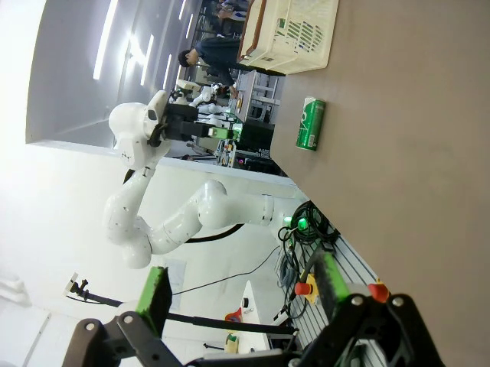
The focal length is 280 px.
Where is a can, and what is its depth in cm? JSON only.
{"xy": [311, 123], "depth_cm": 65.7}
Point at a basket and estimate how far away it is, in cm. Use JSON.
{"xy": [295, 30], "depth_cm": 62.1}
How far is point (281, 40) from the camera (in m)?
0.624
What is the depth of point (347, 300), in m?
0.102
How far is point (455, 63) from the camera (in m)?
0.262
